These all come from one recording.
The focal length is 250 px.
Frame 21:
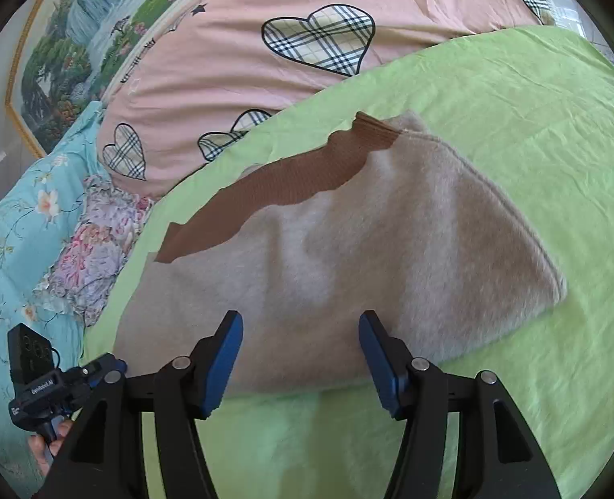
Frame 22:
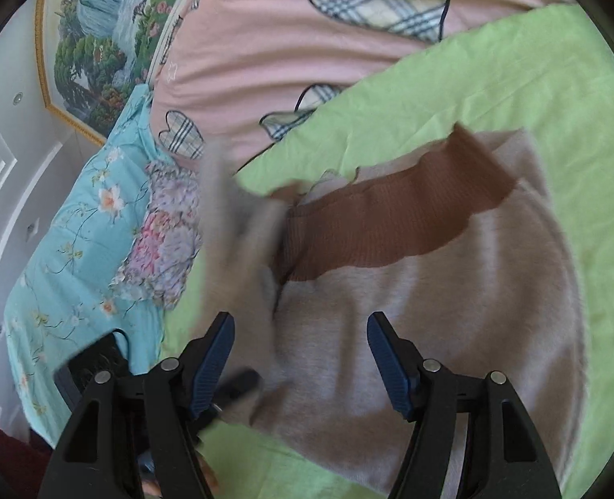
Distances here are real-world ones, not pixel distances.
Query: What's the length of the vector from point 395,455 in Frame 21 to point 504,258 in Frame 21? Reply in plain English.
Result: Around 0.107 m, point to point.
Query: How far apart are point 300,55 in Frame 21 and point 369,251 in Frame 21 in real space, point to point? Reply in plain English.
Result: My estimate is 0.421 m.
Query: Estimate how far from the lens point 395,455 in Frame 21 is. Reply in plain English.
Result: Approximately 0.080 m.
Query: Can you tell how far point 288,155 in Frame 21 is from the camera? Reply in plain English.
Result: About 0.361 m from the camera.
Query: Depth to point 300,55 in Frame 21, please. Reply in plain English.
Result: About 0.360 m from the camera.
